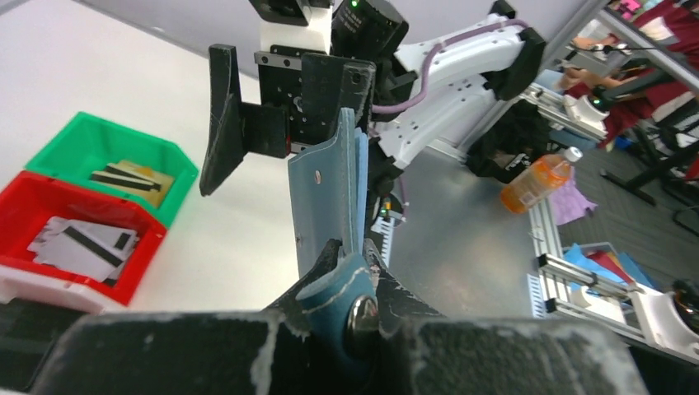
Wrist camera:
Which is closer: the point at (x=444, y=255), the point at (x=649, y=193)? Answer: The point at (x=444, y=255).
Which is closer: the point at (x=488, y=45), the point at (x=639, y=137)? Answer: The point at (x=488, y=45).
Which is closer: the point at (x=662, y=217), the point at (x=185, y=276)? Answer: The point at (x=185, y=276).
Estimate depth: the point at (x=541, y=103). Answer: ~136 centimeters.
